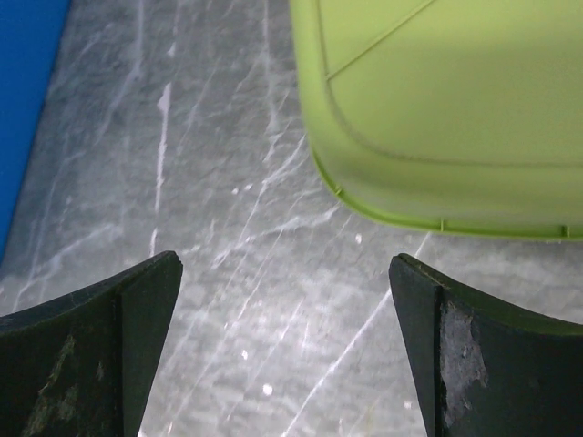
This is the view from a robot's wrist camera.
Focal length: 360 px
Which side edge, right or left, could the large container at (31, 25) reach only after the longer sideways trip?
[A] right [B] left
A
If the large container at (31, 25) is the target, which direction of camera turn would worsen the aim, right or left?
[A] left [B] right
B
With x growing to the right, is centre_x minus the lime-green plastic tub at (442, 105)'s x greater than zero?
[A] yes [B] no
B
